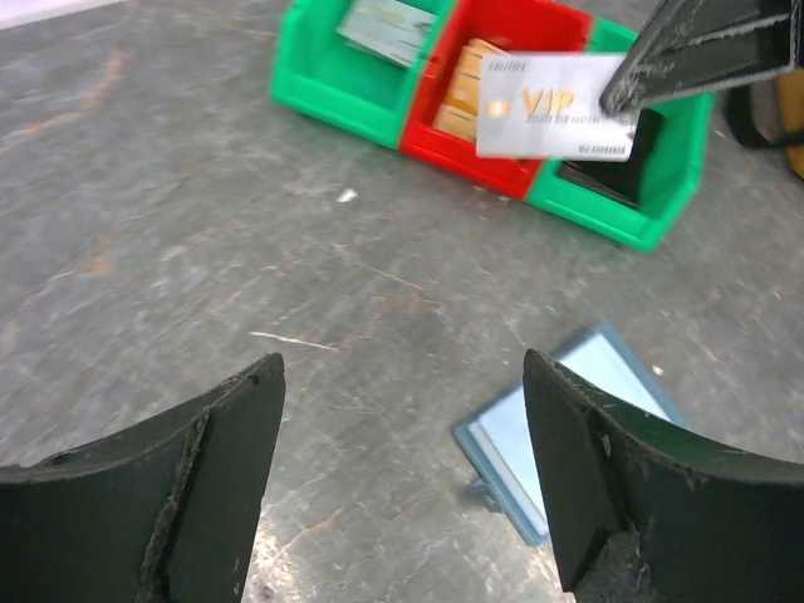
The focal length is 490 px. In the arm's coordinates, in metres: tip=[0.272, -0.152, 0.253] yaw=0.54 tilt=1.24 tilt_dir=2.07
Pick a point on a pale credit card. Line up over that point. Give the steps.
Pale credit card: pixel (540, 109)
Where the gripper would land: (369, 445)
Offset right in the image ≈ 0.080 m
Offset up in the image ≈ 0.157 m
Image right, in the arm's axes = (cos(yaw), sin(yaw)) = (cos(0.54), sin(0.54)) = (0.858, 0.514)
Image up, in the arm's axes = (-sin(yaw), cos(yaw)) = (-0.514, 0.858)
Move = offset right × image right + offset up × image up = 0.080 × (0.858, 0.514) + 0.157 × (-0.514, 0.858) = (-0.012, 0.176) m
Goal = tip + move = (0.272, -0.152) + (-0.012, 0.176) = (0.260, 0.024) m
Length of the move = √((-0.012)² + 0.176²) = 0.176 m
Already lined up (within 0.02 m)? 0.176 ≥ 0.02, so no
